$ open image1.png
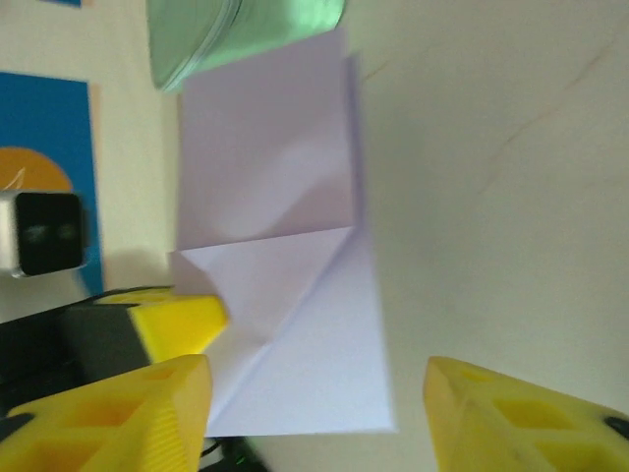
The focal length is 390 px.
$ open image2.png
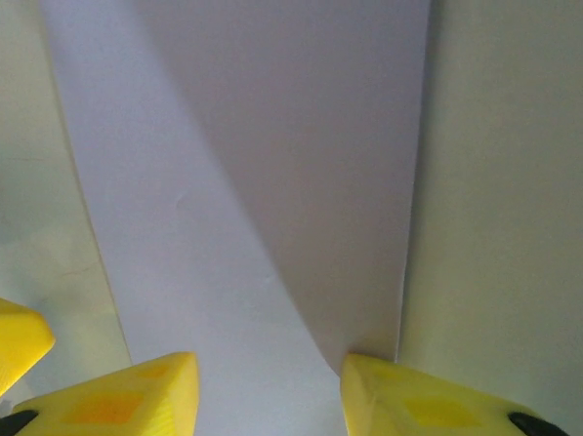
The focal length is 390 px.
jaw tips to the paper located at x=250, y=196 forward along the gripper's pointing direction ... 1.3 cm
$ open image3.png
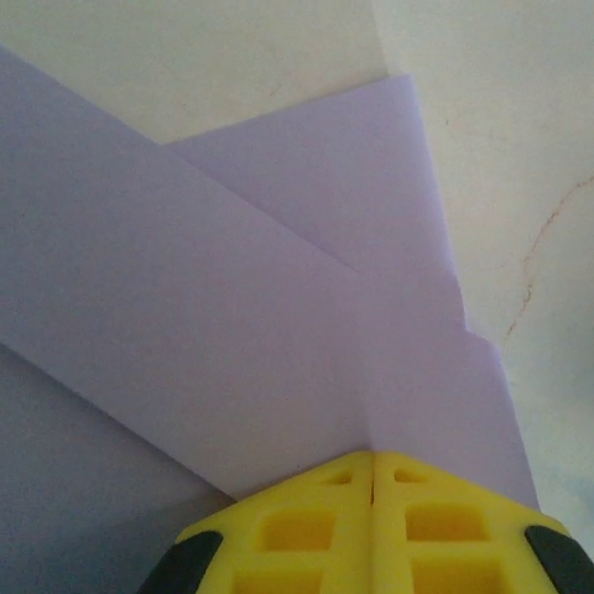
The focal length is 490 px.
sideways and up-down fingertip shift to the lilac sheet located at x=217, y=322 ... 2.4 cm left, then 3.7 cm up
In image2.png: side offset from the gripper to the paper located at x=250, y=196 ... 0.6 cm left
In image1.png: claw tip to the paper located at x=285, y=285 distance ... 7.9 cm
